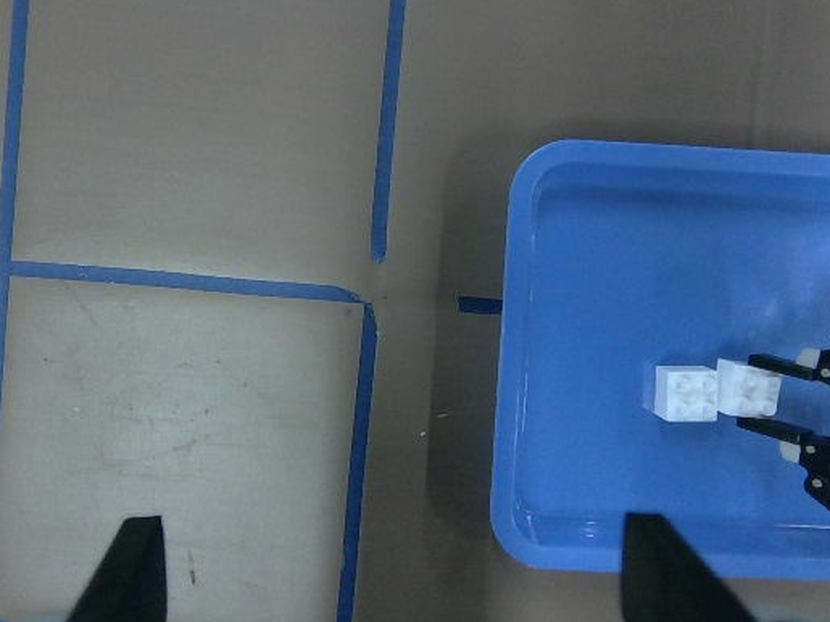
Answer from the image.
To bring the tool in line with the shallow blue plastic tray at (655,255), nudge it right.
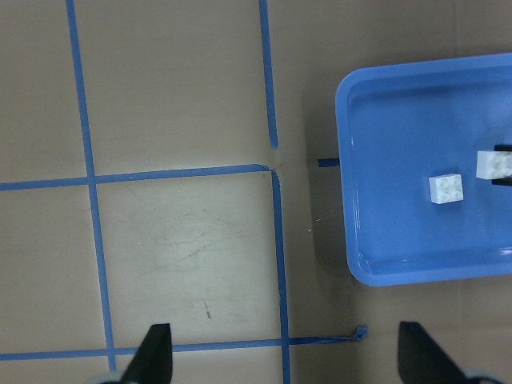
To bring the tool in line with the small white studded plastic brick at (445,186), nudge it right.
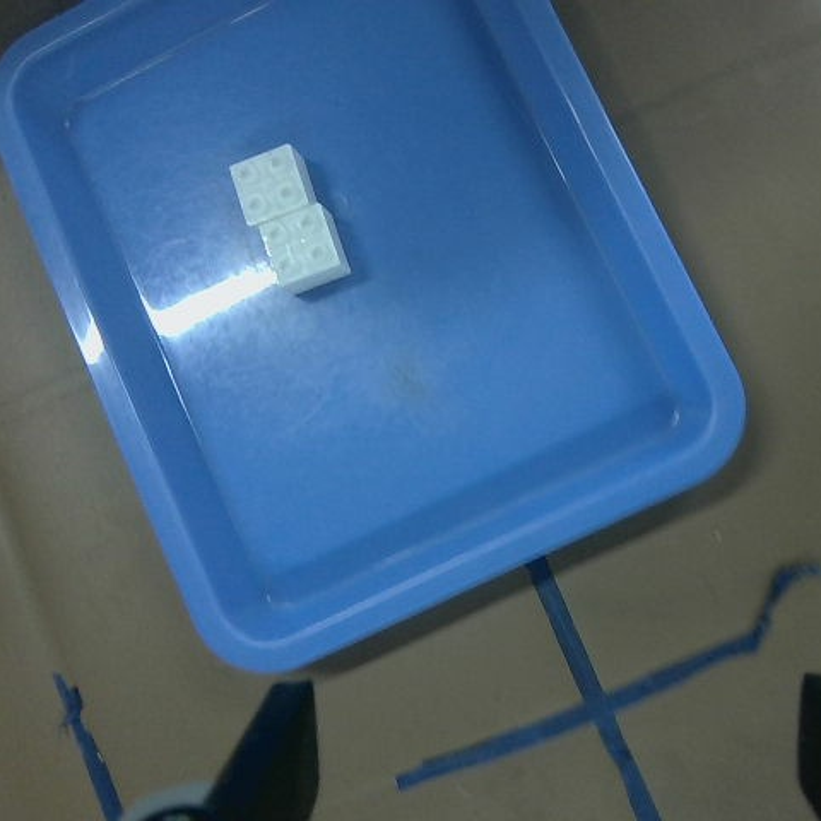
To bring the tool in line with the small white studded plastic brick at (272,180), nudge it left.
